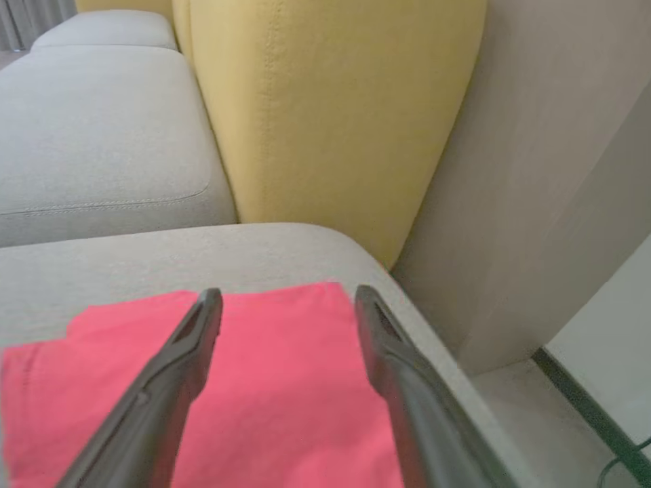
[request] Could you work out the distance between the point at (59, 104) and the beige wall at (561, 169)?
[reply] 80.6 centimetres
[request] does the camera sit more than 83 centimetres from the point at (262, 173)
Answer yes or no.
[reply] no
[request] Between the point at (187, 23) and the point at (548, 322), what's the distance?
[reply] 147.4 centimetres
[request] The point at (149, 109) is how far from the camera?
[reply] 64.4 centimetres
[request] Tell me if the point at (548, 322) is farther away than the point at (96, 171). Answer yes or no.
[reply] yes
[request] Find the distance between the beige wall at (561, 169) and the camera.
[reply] 41.5 centimetres
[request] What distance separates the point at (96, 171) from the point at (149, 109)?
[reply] 25.8 centimetres
